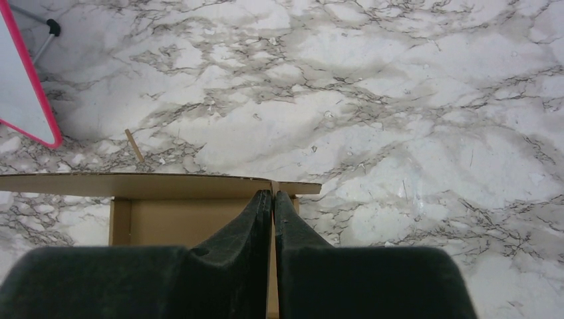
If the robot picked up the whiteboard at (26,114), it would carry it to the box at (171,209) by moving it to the right in the frame.
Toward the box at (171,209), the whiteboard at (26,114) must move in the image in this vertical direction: down.
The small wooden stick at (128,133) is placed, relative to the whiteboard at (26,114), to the right in this shot.
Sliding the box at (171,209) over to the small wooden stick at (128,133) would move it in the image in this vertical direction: up.
